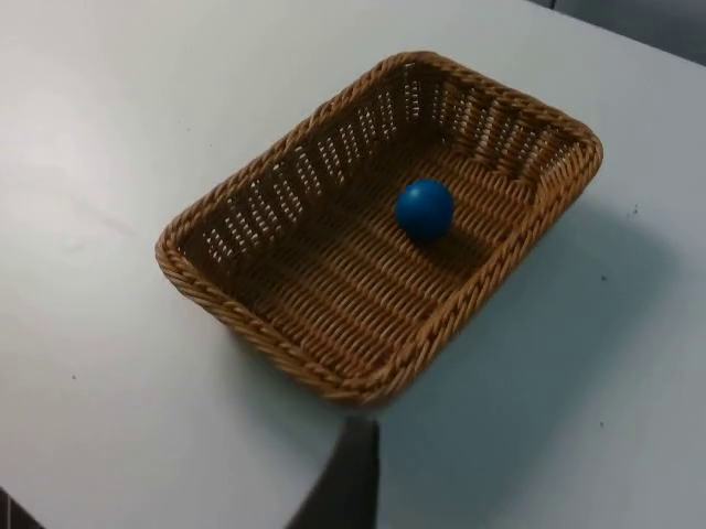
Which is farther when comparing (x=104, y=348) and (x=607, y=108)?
(x=607, y=108)

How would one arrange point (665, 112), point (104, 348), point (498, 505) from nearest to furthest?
1. point (498, 505)
2. point (104, 348)
3. point (665, 112)

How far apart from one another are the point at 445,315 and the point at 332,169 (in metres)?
0.187

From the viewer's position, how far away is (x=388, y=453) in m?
0.426

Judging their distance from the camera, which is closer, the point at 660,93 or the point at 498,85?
the point at 498,85

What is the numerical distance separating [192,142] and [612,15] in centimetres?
48.6

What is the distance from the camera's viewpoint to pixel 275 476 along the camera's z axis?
417 millimetres

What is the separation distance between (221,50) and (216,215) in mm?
280

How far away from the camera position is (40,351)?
472 millimetres

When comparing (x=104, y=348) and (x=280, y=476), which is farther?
(x=104, y=348)

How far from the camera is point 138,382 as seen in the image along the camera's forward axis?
0.456 m

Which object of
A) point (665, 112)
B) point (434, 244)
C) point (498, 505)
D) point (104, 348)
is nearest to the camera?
point (498, 505)

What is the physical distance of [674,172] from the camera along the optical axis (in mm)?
575

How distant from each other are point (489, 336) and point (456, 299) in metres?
0.071

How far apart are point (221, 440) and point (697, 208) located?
1.362ft

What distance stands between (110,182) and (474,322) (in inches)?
12.74

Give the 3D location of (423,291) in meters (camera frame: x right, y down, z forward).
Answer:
(0.052, 0.006, 0.491)

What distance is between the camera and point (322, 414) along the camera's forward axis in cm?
44.1

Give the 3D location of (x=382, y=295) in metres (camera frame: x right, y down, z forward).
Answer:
(0.022, 0.009, 0.490)

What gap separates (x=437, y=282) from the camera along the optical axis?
0.495 meters

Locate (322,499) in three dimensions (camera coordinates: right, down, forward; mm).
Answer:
(-4, 28, 87)

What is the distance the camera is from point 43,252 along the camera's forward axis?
52.4 centimetres

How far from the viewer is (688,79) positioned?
64.9 centimetres
